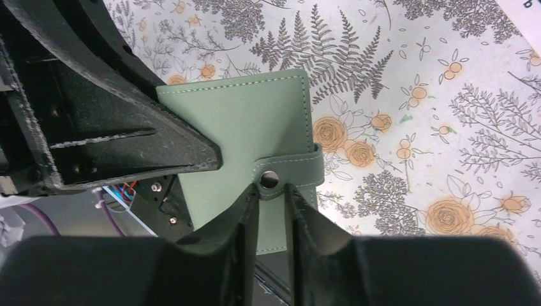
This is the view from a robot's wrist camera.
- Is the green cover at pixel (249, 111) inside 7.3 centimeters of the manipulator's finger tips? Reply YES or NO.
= YES
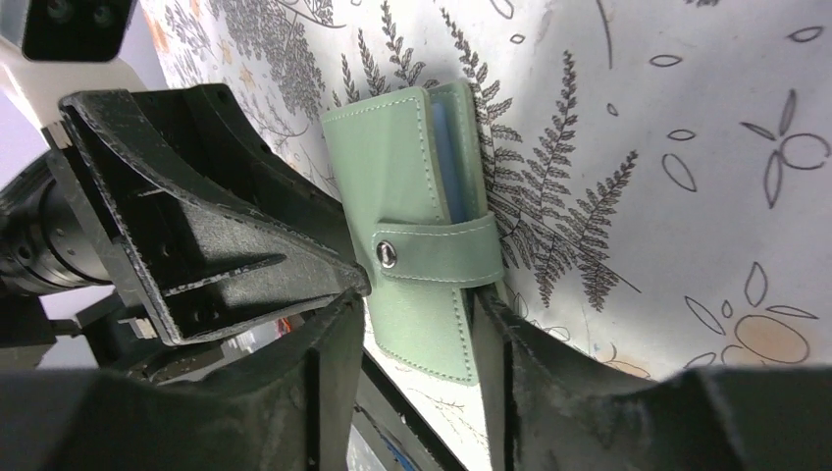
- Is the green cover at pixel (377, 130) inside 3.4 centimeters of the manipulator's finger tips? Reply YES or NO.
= NO
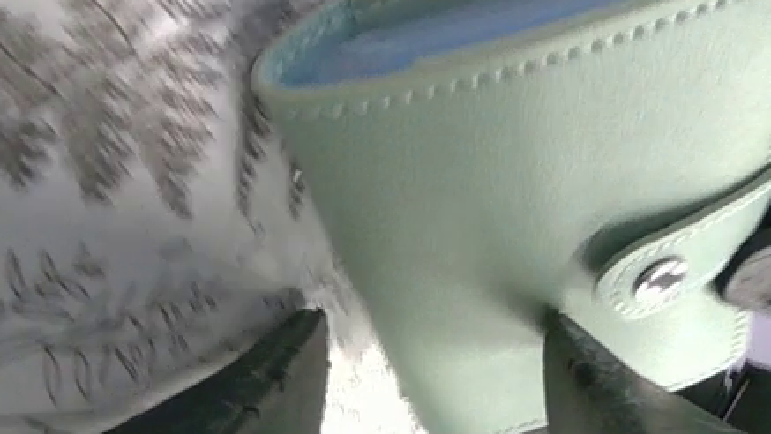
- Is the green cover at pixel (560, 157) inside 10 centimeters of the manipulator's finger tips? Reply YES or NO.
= YES
